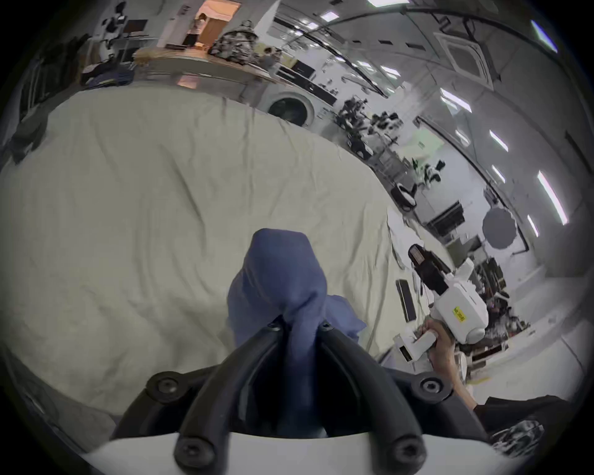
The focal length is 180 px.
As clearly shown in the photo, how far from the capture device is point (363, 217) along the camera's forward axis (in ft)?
2.179

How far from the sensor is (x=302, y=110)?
1254 millimetres

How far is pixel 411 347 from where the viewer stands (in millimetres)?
266

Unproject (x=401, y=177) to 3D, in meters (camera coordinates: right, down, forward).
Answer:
(3.156, -1.824, 4.553)

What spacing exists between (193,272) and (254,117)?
2.397 ft

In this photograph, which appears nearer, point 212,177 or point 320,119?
point 212,177

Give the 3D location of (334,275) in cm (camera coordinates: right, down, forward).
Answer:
(9.1, 9.2, 41.8)

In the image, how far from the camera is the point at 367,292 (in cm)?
45.2

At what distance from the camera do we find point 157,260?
21.3 cm

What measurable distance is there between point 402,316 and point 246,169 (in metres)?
0.663

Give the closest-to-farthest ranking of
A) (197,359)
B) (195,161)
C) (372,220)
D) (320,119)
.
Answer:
(197,359) → (195,161) → (372,220) → (320,119)

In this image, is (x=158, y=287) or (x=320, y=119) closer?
(x=158, y=287)

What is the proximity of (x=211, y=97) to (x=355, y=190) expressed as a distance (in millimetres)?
814

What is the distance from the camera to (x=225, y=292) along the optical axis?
25.7 cm

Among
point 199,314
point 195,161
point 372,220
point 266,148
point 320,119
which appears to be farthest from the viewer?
point 320,119

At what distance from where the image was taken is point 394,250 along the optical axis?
0.664 m

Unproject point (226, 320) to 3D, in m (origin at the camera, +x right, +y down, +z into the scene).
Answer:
(-0.108, 0.126, 0.236)

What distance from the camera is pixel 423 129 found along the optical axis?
3.780 m

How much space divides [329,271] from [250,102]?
4.671ft

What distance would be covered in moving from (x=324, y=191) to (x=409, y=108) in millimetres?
7227

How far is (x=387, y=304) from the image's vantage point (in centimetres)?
47.6

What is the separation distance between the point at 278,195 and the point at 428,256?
1.244ft
